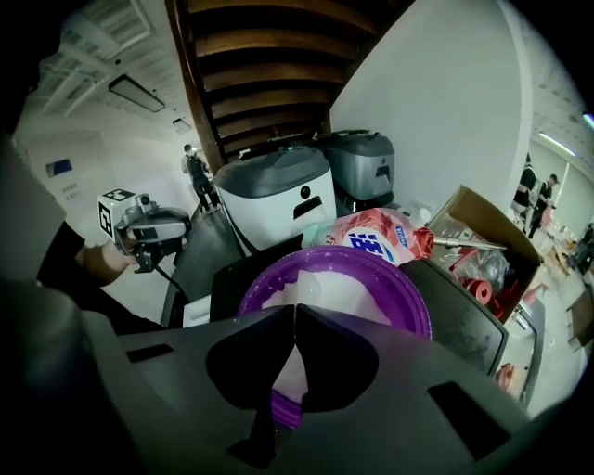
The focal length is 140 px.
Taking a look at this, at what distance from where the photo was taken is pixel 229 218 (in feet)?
2.278

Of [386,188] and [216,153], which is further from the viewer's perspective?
[216,153]

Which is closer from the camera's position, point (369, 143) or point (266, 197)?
point (266, 197)

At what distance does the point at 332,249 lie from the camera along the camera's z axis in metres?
0.161

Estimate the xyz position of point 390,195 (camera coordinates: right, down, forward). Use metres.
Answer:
(0.786, -0.342, 1.000)

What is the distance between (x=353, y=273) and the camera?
167mm

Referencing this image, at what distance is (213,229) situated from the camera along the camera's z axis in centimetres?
237.1

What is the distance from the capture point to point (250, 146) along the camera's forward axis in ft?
4.797

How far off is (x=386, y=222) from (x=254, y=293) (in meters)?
0.223

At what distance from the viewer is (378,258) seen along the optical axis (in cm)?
13.8

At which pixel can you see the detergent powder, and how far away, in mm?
[336,294], 168 mm

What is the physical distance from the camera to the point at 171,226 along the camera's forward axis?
0.165 meters

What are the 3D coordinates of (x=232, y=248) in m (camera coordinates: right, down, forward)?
(-0.867, 0.160, 1.845)

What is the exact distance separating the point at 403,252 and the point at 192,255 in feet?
8.079

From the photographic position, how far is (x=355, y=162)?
0.779m

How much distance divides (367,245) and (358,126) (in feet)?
4.792

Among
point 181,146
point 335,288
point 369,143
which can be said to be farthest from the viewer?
point 181,146

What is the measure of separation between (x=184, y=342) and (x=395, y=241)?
284 millimetres
